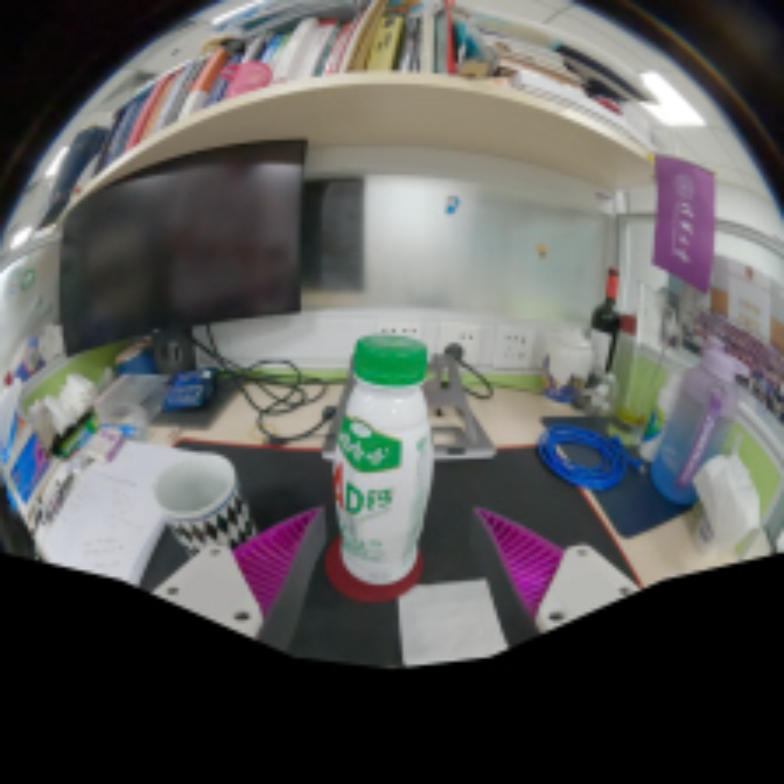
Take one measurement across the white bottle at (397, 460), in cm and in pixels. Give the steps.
Actual span: about 5.2 cm
Endpoints: (337, 460), (432, 460)
Span in pixels = 432 - 337 = 95 px
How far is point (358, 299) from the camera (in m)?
0.569
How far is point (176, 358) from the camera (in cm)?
52.5
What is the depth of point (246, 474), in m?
0.347
